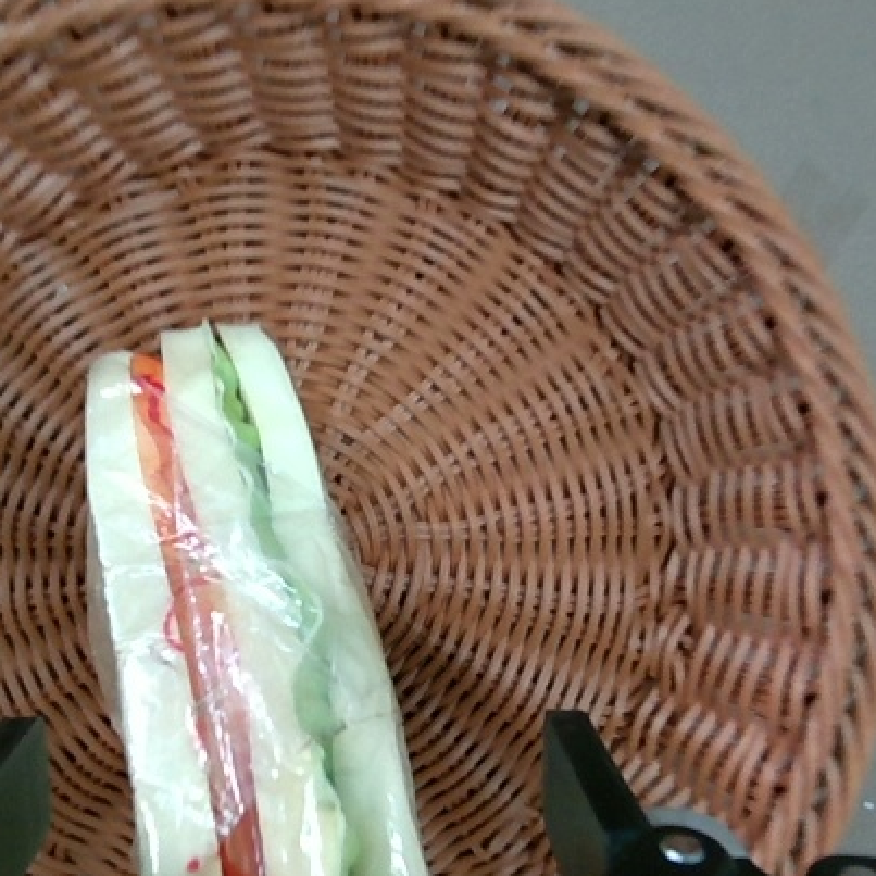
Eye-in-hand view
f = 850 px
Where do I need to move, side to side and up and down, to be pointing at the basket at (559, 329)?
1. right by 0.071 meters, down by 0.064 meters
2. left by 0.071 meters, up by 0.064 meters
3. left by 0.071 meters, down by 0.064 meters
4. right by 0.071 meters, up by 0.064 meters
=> 4. right by 0.071 meters, up by 0.064 meters
